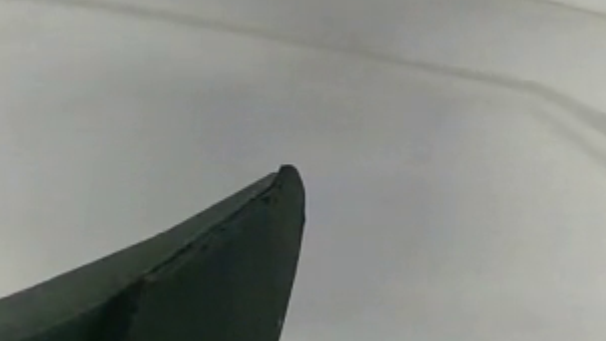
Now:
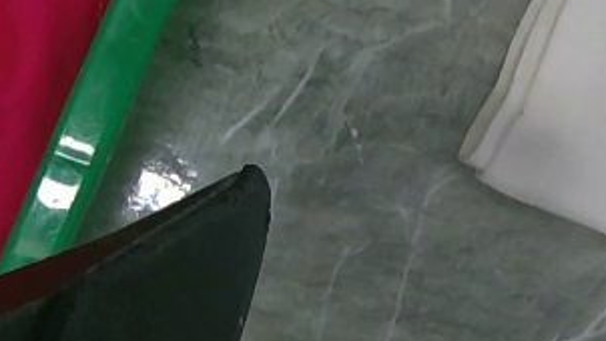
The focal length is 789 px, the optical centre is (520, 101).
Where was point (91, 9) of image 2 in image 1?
out of view
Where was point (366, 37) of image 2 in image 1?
out of view
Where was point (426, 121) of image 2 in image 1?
out of view
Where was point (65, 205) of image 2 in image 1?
out of view
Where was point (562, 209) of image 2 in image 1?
out of view
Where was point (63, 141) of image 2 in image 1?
out of view
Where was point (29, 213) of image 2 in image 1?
out of view
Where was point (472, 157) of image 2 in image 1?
out of view
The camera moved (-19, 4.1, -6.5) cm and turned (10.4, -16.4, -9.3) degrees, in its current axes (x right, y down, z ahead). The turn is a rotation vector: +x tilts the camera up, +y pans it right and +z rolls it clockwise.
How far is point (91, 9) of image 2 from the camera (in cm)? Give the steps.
In image 1: out of view, so can't triangulate
Depth ~ 18.3 cm
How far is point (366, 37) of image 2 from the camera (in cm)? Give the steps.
In image 1: out of view, so can't triangulate
Depth ~ 24.5 cm
